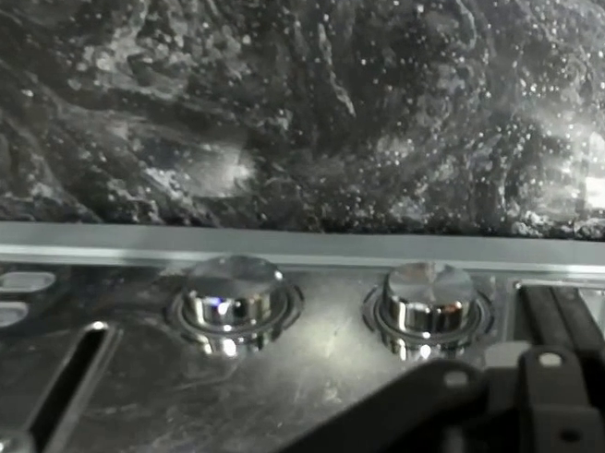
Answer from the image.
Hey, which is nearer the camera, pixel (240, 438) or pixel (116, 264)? pixel (240, 438)
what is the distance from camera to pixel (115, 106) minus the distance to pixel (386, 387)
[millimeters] about 121 mm
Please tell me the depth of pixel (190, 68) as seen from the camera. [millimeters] about 228 mm
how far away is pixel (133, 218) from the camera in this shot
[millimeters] about 253 mm
